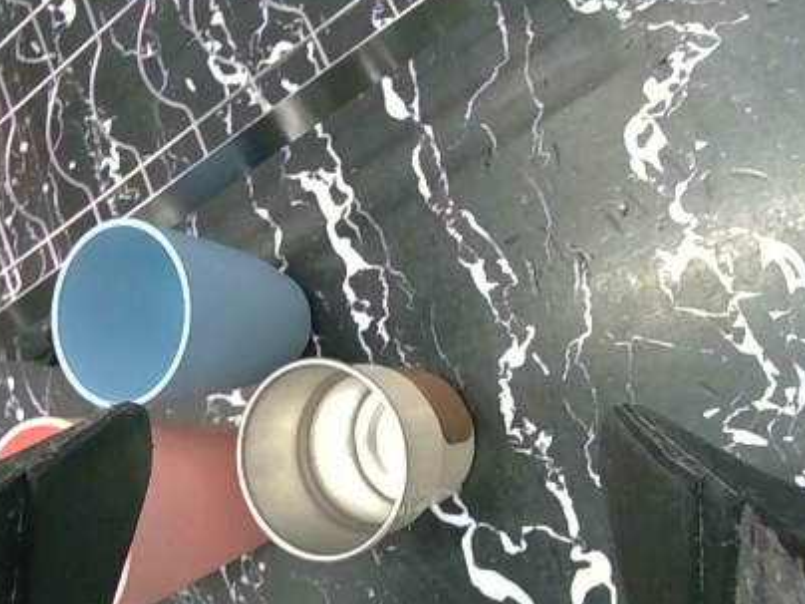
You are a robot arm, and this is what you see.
<question>Suppose the gripper picks items starting from the bottom of the frame and working up. Which of the pink mug or the blue tumbler does it pick second?</question>
<answer>The blue tumbler</answer>
<question>Using top-left origin pixel coordinates, which of the blue tumbler or the pink mug has the maximum vertical coordinate?</question>
<answer>The pink mug</answer>
